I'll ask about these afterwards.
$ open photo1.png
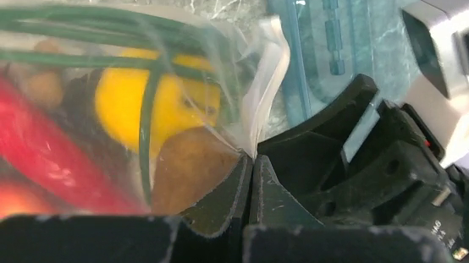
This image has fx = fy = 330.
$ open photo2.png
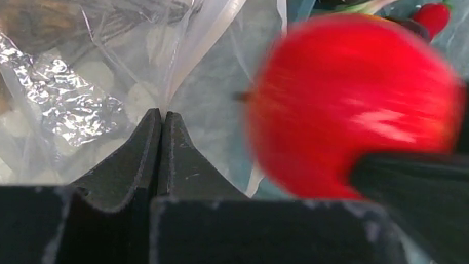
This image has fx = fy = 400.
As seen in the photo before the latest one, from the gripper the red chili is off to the left.
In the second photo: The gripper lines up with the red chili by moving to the right.
